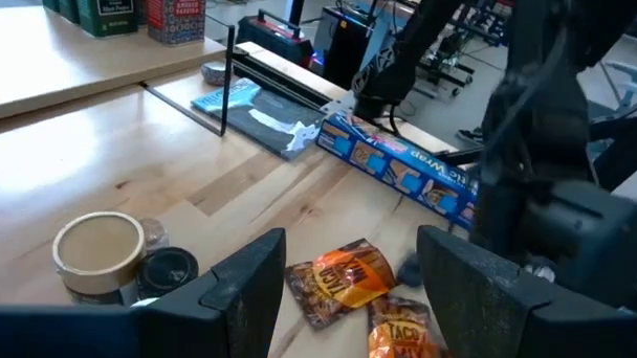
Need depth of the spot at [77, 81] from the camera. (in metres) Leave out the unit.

0.324

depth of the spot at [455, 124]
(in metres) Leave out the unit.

2.683

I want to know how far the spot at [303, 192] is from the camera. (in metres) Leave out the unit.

0.509

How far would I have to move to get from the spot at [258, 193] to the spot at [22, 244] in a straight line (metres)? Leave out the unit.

0.263

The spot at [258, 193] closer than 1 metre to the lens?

Yes.

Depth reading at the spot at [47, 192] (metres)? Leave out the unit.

0.392

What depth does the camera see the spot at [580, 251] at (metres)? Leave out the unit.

0.224

